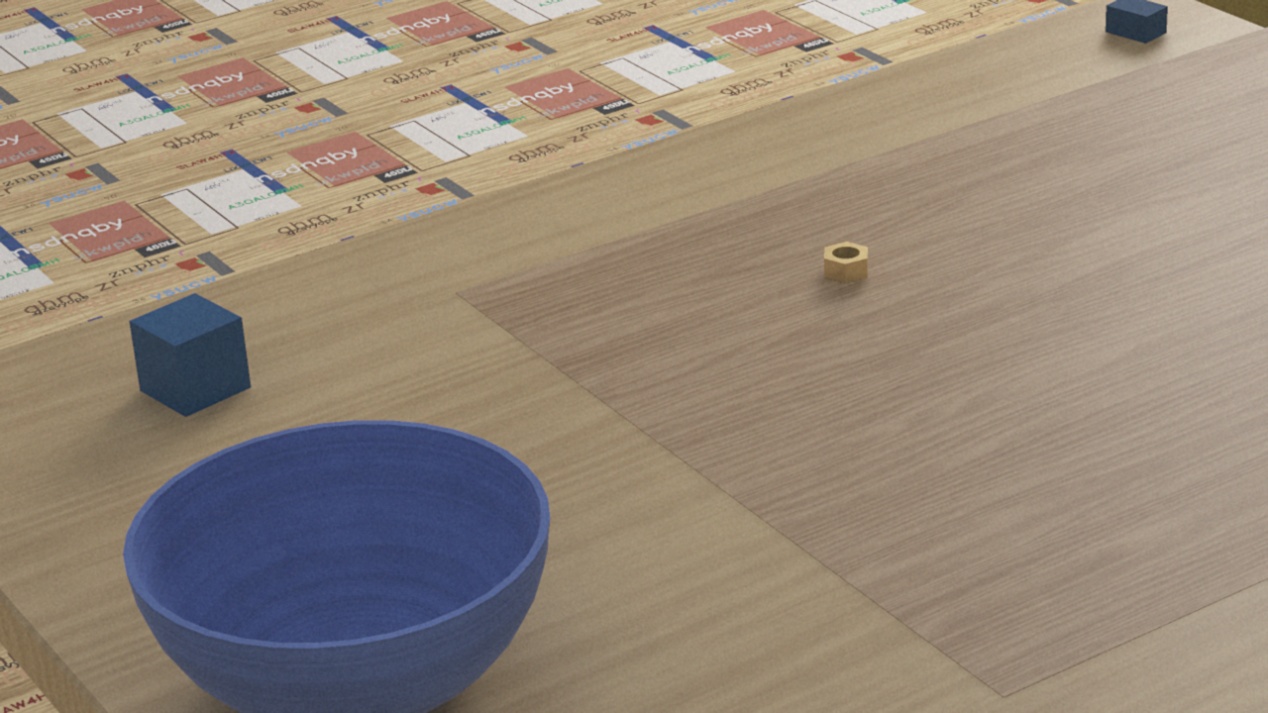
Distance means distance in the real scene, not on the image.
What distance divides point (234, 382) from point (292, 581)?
17.5cm

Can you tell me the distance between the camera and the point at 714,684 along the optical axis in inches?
37.86

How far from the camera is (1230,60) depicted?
142.4cm

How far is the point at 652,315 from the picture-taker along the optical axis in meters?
1.21

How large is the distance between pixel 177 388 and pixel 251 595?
0.563 feet

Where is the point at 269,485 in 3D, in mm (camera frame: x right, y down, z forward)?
(-133, 47, 1007)

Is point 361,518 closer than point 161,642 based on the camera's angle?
No

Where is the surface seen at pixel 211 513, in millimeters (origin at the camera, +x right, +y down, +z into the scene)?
(-153, 57, 994)

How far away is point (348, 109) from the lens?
9.894 ft

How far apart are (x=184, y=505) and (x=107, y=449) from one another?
0.510 feet

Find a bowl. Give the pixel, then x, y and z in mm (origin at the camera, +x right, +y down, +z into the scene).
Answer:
(341, 565), at (-108, 77, 1013)

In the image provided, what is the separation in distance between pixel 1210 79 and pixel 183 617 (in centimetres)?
67.0

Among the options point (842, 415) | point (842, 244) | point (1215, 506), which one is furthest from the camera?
point (842, 244)

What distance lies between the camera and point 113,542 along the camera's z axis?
1064mm

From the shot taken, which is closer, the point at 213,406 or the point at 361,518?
the point at 361,518

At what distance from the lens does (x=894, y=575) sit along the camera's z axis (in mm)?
1016

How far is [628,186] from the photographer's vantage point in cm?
132.6

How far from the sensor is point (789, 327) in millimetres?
1191

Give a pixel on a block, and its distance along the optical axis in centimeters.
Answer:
(1136,20), 144.9 centimeters
